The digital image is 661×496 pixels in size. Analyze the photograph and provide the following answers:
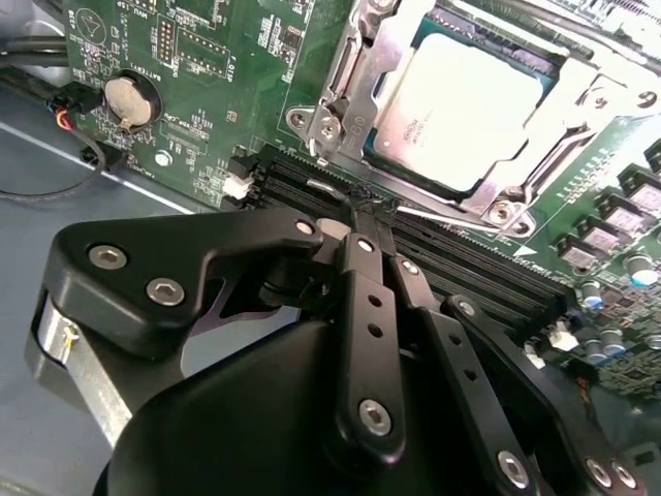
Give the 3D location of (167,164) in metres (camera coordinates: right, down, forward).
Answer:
(-0.073, -0.037, 0.185)

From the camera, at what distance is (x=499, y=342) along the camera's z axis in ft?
0.353

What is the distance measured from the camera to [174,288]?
7.3cm

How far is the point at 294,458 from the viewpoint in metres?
0.060

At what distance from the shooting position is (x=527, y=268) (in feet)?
0.551

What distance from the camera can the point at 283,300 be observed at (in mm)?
113

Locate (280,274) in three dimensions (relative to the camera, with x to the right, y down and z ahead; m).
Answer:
(-0.013, 0.008, 0.110)

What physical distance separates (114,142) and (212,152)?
1.99 inches

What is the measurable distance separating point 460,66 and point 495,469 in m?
0.104

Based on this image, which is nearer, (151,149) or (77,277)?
(77,277)

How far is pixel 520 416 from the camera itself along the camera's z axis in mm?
93

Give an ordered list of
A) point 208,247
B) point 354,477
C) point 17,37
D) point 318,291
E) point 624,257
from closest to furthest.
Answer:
point 354,477 → point 208,247 → point 318,291 → point 624,257 → point 17,37

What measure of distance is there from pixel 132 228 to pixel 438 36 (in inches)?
3.77

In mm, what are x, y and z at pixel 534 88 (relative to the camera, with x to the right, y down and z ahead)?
(59, -46, 117)

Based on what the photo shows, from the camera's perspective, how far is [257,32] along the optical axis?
0.446 feet

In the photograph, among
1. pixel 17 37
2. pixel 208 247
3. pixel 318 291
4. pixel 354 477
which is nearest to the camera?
pixel 354 477

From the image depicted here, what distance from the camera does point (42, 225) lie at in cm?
16.4

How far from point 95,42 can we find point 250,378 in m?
0.153

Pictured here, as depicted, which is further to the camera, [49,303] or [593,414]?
[593,414]

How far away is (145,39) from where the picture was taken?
149mm

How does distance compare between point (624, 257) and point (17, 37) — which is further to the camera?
point (17, 37)

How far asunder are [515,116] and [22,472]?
0.177 metres

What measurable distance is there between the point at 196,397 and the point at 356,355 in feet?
0.093
